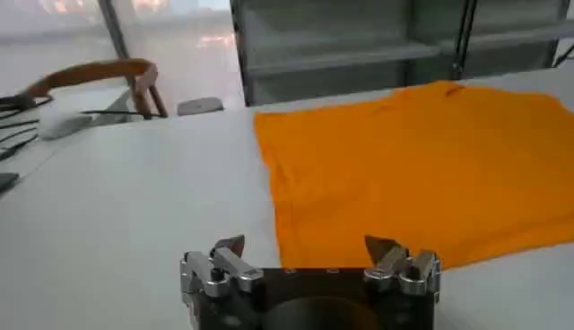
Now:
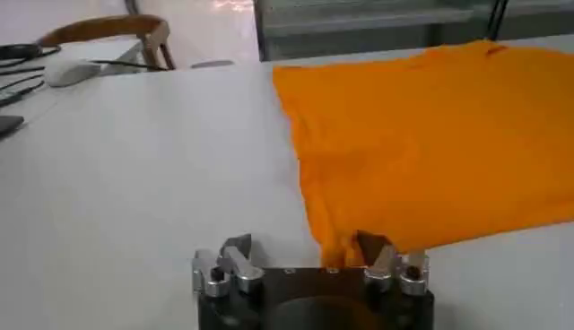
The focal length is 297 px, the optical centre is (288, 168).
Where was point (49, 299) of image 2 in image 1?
out of view
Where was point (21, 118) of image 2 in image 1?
[16, 174]
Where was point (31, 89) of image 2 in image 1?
[25, 143]
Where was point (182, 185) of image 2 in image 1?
[169, 236]
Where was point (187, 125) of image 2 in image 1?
[174, 176]
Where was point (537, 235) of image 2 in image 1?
[478, 269]
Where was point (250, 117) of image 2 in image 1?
[232, 166]
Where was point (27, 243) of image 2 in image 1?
[23, 301]
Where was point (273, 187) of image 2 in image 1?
[251, 235]
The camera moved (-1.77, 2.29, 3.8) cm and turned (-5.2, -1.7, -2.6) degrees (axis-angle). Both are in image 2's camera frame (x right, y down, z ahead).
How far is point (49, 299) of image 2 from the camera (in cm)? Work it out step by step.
Match in image 1: out of view, so can't triangulate
Estimated depth ≈ 20.7 cm
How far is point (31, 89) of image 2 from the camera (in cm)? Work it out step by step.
Match in image 1: (25, 143)
Lens distortion: small
Without the rotation = (25, 143) rotated by (5.2, 1.7, 2.6) degrees = (39, 105)
Parallax in y = 105 − 89 = 16 px
Pixels from centre = 105 − 168 = -63 px
Depth = (focal length × move down − pixels from centre × move ahead) / parallax = (297 × 2.29 − (-63) × 3.8) / 16 = (680.13 − (-239.4)) / 16 = 919.53 / 16 = 57.5 cm
